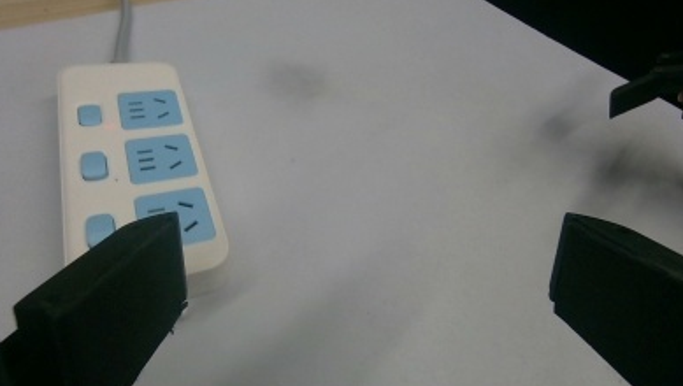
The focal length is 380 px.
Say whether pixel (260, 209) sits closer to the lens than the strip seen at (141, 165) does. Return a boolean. false
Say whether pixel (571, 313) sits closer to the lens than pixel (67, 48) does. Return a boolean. true
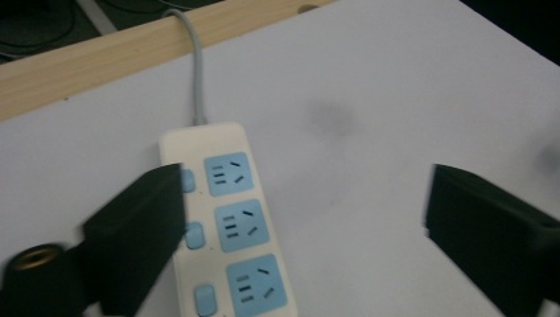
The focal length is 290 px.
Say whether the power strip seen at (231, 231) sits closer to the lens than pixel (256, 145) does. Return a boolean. true
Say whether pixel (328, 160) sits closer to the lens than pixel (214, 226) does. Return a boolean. false
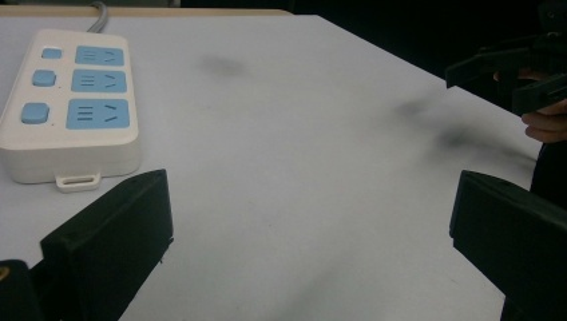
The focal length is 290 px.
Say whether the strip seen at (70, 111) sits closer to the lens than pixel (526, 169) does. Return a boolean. true
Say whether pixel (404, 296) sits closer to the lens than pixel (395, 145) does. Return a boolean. true
